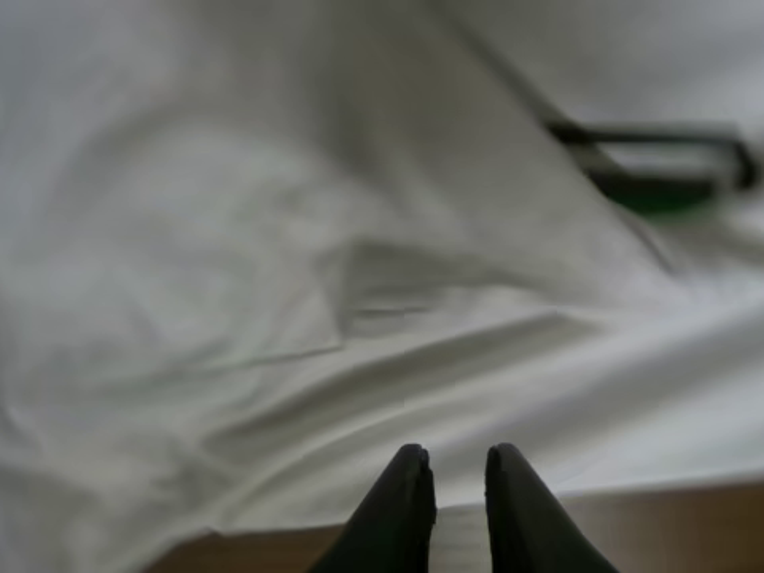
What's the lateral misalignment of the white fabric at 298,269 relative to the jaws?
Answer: Maybe 4.6cm left.
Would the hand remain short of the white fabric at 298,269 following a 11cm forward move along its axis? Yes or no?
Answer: no
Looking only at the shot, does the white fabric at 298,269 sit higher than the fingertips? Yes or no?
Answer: Yes.
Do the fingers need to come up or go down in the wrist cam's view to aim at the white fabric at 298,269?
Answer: The gripper should go up.
